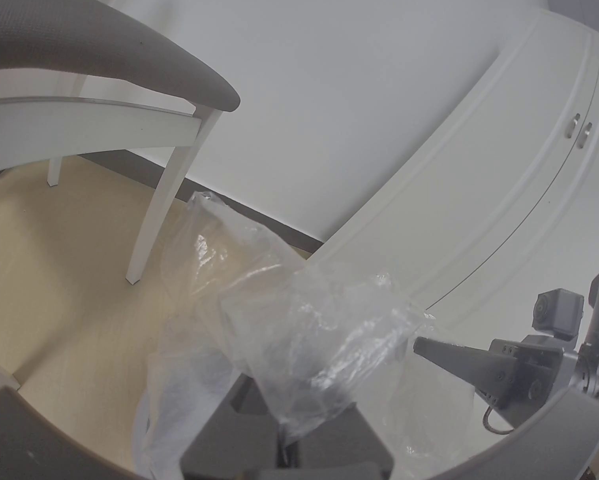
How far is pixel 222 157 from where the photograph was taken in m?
0.633

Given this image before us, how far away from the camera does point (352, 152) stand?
78.0cm

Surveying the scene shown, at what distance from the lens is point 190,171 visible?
62.4cm

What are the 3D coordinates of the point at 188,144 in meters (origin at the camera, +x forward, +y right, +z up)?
(0.225, -0.143, 0.123)

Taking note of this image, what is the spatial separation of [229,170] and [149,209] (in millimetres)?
437

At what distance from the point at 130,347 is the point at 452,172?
895mm

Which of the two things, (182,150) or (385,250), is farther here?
(385,250)

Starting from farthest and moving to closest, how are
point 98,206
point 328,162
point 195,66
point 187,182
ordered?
point 328,162 > point 187,182 > point 98,206 > point 195,66

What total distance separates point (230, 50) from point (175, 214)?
0.537 meters

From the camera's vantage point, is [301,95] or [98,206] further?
[301,95]

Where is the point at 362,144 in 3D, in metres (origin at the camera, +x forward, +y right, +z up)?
(0.768, 0.262, 0.386)

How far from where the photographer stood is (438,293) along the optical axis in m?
0.458

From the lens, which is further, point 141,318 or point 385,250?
point 385,250

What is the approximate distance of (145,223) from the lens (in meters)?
0.297

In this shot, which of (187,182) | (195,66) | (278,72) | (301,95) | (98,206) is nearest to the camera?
(195,66)

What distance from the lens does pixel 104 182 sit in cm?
44.9

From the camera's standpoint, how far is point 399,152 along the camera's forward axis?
847 millimetres

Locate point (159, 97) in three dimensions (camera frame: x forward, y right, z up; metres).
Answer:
(0.425, -0.397, 0.407)

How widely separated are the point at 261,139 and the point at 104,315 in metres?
0.655

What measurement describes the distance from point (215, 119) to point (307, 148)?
534 mm

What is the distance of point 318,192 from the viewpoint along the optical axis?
0.872 m

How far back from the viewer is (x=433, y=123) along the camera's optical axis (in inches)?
30.73

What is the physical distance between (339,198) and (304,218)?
0.192 meters
